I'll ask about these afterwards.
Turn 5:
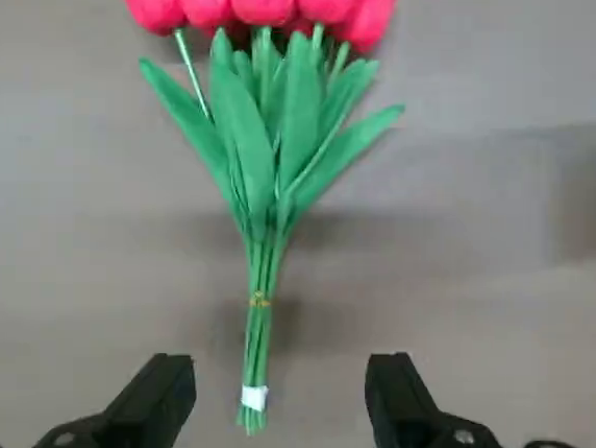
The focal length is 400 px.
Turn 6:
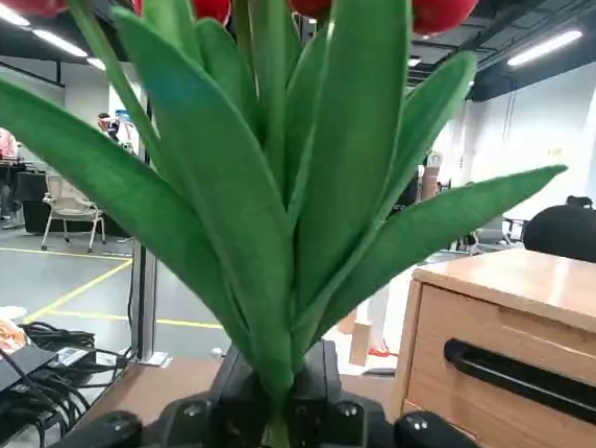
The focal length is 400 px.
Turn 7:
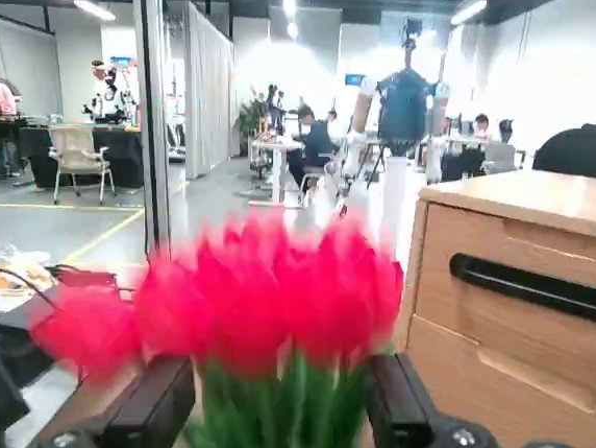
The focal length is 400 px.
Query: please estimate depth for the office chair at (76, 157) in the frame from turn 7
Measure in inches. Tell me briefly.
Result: Maybe 181.6 inches.
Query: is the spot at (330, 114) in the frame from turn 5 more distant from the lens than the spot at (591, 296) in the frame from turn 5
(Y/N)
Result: N
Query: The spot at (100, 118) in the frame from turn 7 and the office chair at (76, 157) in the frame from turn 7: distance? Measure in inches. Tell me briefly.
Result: roughly 52.6 inches
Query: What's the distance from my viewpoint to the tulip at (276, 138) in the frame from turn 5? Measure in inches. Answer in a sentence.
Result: That's 9.3 inches.
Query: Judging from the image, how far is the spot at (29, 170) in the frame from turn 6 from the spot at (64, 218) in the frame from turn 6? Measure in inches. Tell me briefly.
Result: ~38.8 inches
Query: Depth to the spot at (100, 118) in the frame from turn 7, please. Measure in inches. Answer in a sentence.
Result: The spot at (100, 118) in the frame from turn 7 sits about 224.9 inches away.
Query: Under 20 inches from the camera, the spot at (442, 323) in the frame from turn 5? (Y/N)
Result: Y
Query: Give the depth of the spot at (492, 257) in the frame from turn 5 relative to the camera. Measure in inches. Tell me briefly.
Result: Roughly 11.7 inches.
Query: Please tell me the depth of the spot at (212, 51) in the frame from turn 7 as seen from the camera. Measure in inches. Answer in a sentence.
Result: It's roughly 220.5 inches from the lens.
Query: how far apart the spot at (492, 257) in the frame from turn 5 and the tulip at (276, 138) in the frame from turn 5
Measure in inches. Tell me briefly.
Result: approx 7.3 inches
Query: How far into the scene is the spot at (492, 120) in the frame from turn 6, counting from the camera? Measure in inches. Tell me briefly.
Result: About 227.1 inches.
